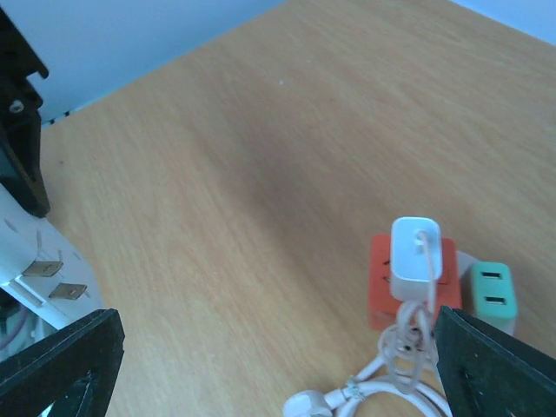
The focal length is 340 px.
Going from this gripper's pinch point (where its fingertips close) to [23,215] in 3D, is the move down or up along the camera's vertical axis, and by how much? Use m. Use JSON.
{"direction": "up", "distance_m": 0.030}

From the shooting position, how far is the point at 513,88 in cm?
42.0

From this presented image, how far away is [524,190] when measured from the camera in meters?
0.35

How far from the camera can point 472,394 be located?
7.9 cm

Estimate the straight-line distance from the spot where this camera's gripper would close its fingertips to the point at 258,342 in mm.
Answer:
244

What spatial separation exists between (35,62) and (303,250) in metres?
0.27

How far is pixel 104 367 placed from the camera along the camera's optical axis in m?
0.09

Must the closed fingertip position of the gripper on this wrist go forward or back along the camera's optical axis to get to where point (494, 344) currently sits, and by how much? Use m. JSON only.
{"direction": "back", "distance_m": 0.026}

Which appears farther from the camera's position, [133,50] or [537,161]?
[133,50]

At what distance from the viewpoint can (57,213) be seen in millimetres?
465

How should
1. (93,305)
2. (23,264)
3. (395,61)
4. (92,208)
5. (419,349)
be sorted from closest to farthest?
(23,264) < (93,305) < (419,349) < (92,208) < (395,61)

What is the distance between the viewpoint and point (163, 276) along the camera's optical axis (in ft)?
1.24

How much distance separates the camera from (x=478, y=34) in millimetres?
486

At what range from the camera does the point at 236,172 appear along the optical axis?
439 millimetres

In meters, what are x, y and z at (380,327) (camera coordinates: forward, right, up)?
(0.266, 0.082, -0.095)

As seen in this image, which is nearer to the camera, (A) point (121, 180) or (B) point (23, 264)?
(B) point (23, 264)

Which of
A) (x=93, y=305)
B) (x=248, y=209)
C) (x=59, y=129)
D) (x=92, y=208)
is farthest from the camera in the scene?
(x=59, y=129)

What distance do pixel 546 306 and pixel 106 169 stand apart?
0.54 meters

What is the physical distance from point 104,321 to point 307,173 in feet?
1.13

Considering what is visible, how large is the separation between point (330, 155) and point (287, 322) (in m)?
0.21

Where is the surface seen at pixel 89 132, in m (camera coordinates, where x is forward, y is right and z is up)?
(0.549, -0.300, 0.119)

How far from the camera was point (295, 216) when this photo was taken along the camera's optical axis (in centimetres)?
38.5

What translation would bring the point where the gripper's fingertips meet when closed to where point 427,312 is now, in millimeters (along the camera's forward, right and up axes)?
(69, 73, -18)

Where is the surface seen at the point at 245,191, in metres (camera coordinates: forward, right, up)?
(0.419, -0.037, 0.018)

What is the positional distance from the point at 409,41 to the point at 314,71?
150mm

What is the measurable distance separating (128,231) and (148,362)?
0.537ft

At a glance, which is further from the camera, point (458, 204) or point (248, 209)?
point (248, 209)
